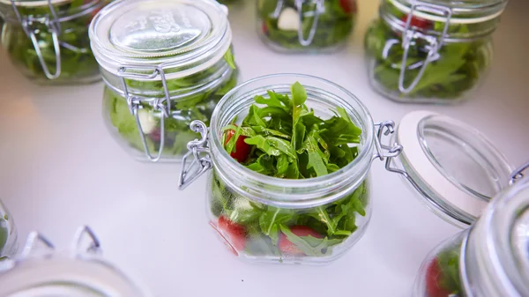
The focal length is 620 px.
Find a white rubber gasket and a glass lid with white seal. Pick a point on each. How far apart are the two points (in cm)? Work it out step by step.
White rubber gasket: at (431, 169), depth: about 39.3 cm
Glass lid with white seal: at (450, 166), depth: about 44.0 cm
Offset across the image: about 2.6 cm
Depth offset = 44.0 - 39.3 = 4.7 cm
Distance = sqrt(offset across the image^2 + depth offset^2) = sqrt(2.6^2 + 4.7^2) = 5.4 cm
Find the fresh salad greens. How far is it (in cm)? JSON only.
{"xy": [288, 157], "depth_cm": 36.2}
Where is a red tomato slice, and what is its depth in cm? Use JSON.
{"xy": [291, 246], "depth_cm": 36.9}
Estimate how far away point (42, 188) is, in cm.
44.2
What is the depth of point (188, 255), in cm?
40.8
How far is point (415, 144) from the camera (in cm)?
40.6
